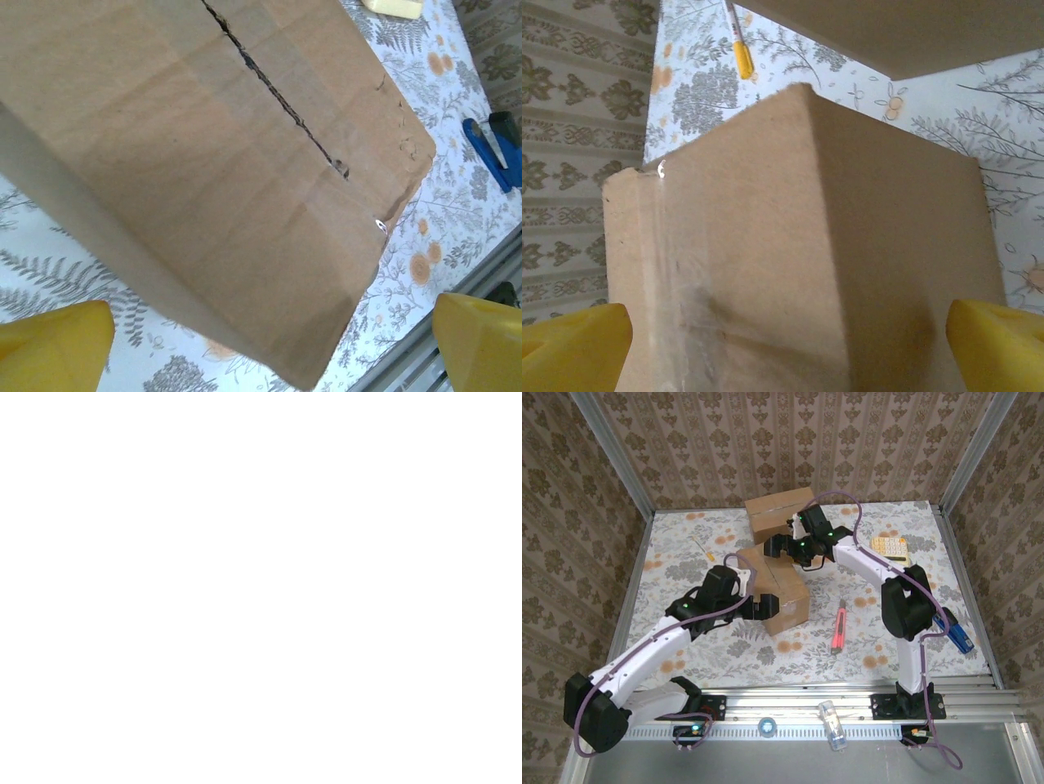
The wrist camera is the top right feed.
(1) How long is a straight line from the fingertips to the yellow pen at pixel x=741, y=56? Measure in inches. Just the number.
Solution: 12.1
